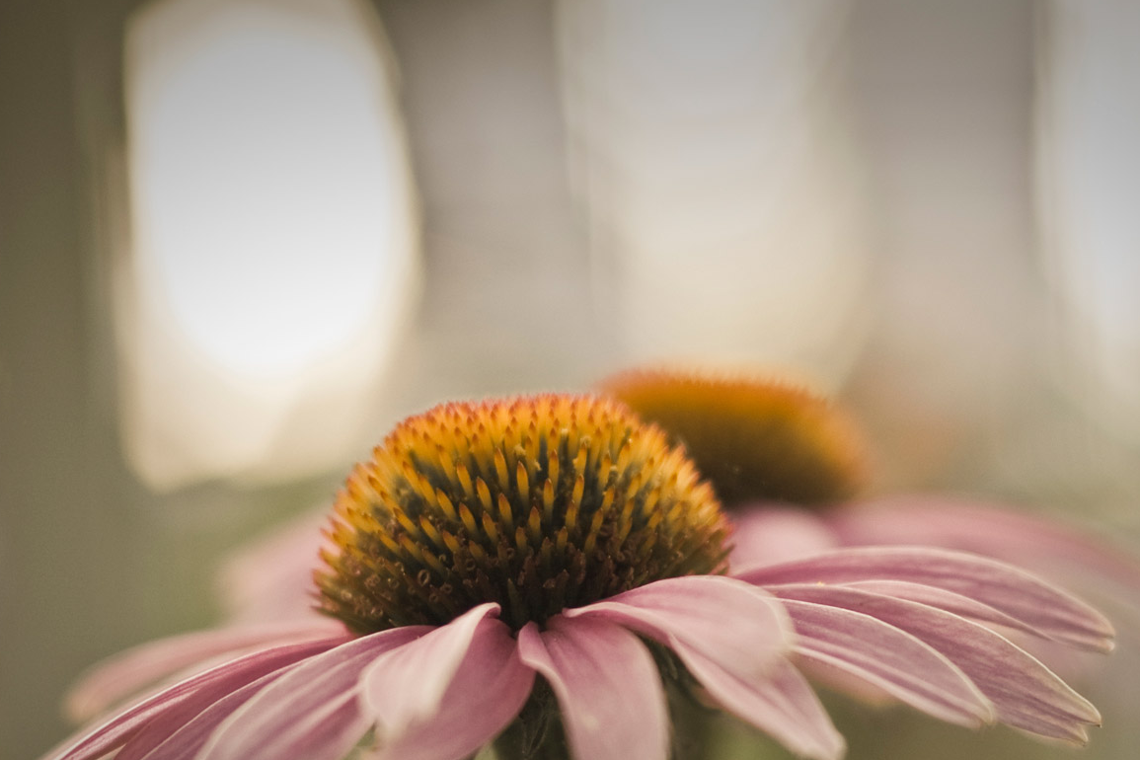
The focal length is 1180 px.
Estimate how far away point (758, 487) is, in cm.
15.8
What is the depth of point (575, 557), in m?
0.096
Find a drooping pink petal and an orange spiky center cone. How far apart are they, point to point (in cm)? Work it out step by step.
Drooping pink petal: pixel (116, 734), depth ≈ 8.8 cm
Orange spiky center cone: pixel (514, 513), depth ≈ 10.0 cm
Difference in the image plane ≈ 3.4 cm
Depth difference = 10.0 - 8.8 = 1.2 cm
Distance = sqrt(difference in the image plane^2 + depth difference^2) = sqrt(3.4^2 + 1.2^2) = 3.6 cm
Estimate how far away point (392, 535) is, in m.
0.101
